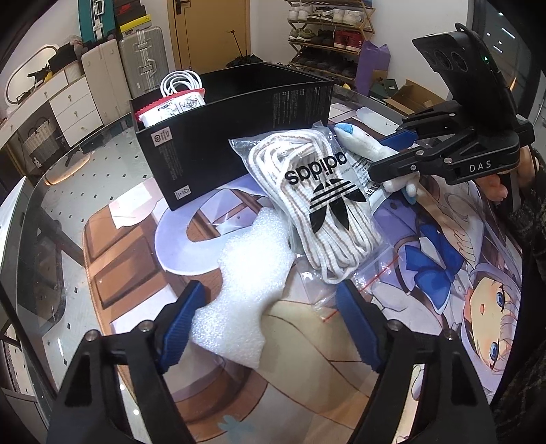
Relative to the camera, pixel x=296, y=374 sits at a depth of 94mm.
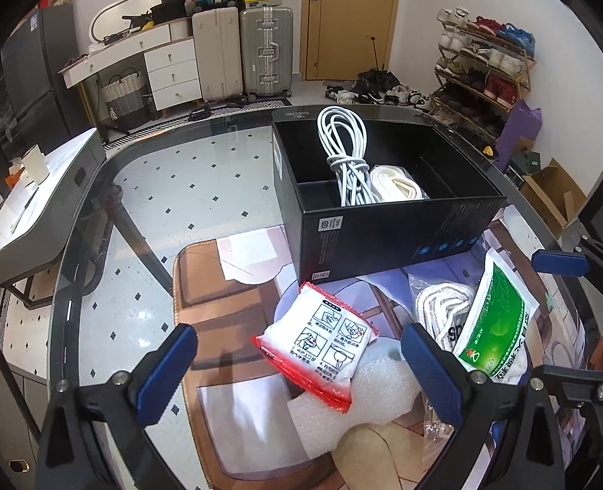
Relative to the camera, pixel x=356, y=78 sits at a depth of 1966mm.
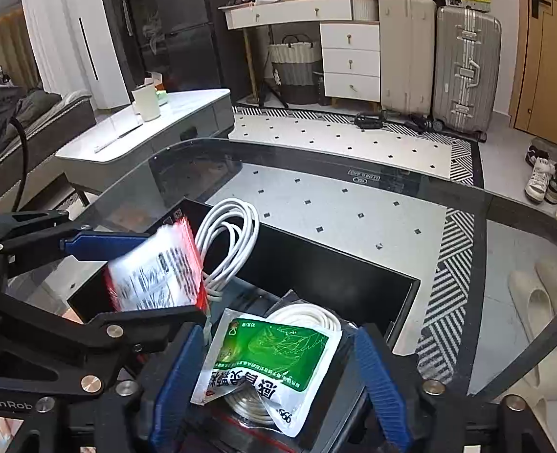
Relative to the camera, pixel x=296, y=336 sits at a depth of 167mm.
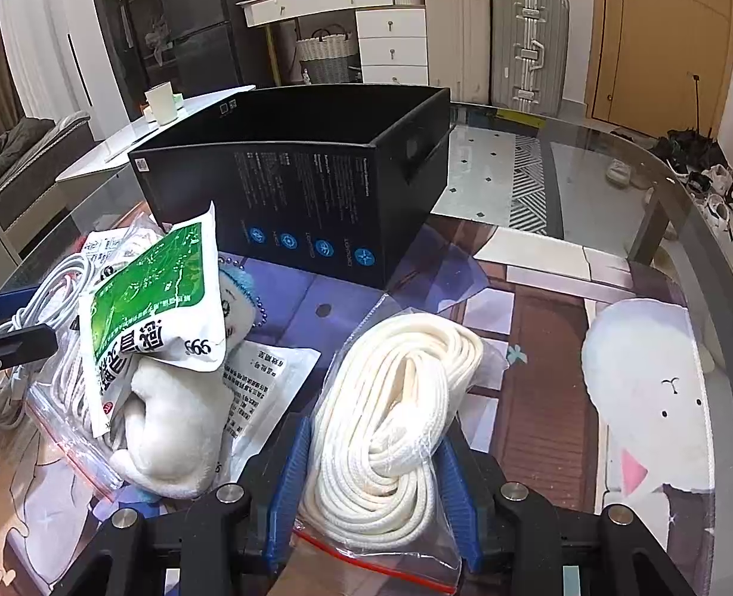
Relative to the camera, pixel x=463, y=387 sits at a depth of 115mm.
